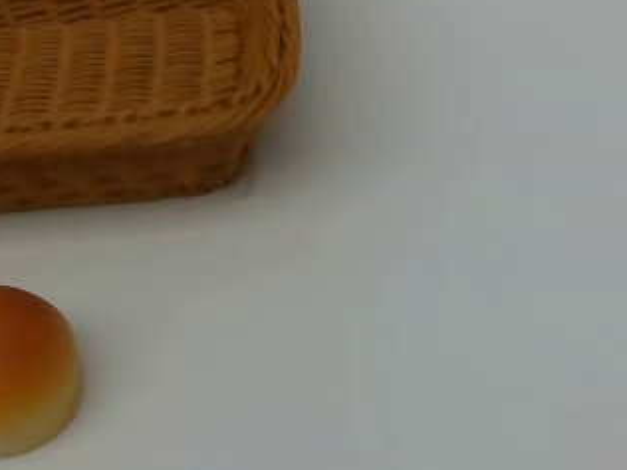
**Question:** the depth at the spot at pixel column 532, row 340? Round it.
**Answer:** 18 inches or so.

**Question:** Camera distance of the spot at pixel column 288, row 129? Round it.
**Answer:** The spot at pixel column 288, row 129 sits about 23 inches away.

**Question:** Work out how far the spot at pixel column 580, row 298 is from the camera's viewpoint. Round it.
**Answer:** That's 19 inches.

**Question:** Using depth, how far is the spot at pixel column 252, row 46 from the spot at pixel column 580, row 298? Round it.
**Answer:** I get 7 inches.

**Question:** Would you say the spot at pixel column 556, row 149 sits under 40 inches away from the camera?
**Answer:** Yep.

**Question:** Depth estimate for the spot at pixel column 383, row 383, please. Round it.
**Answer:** Roughly 18 inches from the viewpoint.

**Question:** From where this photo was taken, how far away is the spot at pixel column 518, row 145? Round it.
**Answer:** It's 21 inches away.

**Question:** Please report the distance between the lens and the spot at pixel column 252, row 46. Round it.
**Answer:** 22 inches.

